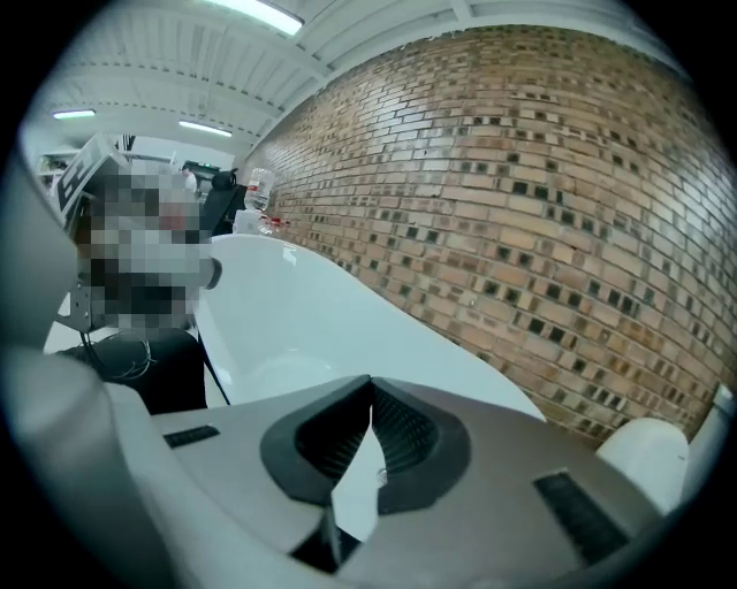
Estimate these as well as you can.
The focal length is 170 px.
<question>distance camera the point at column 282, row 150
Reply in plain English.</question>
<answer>Its depth is about 1677 mm.</answer>
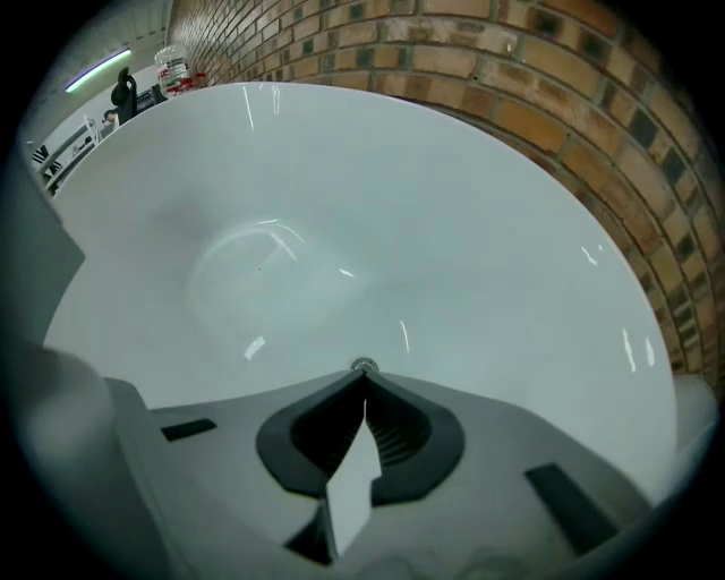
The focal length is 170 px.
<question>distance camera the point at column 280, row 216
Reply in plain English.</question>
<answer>Its depth is about 496 mm.</answer>
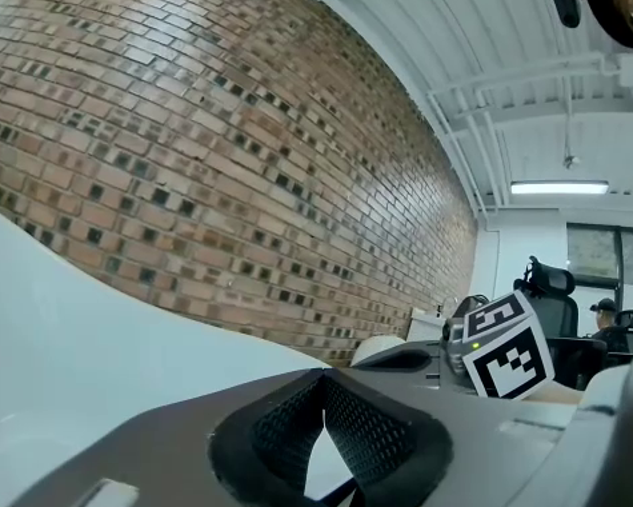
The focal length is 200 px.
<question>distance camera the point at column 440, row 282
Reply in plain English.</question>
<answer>Its depth is about 1787 mm.</answer>
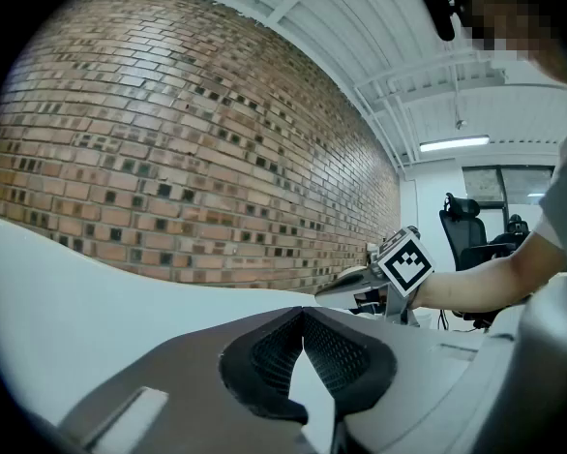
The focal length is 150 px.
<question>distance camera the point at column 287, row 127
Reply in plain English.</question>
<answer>Its depth is about 771 mm.</answer>
